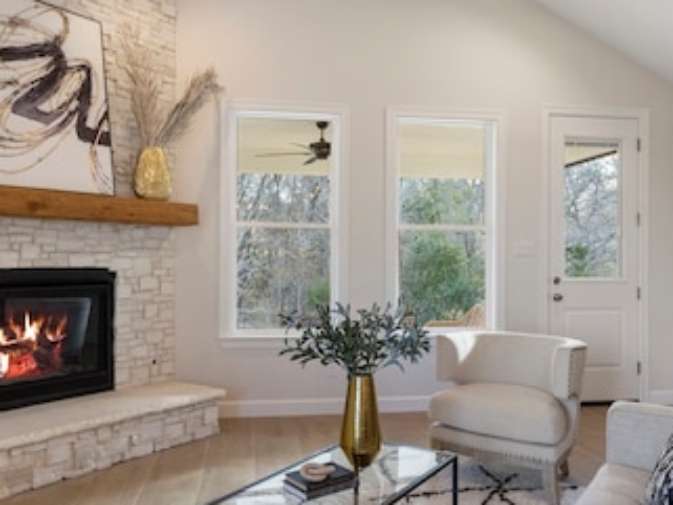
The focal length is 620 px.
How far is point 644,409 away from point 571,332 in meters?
2.65

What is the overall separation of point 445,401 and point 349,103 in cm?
247

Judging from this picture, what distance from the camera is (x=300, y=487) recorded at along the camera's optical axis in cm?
208

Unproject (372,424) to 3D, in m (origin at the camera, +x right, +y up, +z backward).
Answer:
(0.13, -0.64, -2.33)

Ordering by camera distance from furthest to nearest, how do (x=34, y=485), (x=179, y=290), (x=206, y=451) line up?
1. (x=179, y=290)
2. (x=206, y=451)
3. (x=34, y=485)

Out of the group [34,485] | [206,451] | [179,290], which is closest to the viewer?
[34,485]

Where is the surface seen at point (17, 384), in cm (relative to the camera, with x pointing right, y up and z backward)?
(-184, -77, -359)

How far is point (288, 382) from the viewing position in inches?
181

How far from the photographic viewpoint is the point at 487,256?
16.3 ft

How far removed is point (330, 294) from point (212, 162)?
4.28 feet

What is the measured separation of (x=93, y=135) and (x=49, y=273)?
905mm

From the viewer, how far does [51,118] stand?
3.73 meters

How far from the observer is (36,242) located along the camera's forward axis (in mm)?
3743

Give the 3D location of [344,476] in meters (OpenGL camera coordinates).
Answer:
(0.03, -0.78, -2.16)

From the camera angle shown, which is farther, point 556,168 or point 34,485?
point 556,168

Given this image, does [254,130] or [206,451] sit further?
[254,130]

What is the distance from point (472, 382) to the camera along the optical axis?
3559mm

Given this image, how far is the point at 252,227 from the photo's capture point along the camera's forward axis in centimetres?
467

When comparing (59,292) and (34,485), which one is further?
(59,292)

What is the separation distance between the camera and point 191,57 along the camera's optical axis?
455 cm

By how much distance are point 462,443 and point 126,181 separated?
274cm

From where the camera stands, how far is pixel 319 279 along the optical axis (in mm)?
4751

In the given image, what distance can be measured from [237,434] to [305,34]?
2.92 m
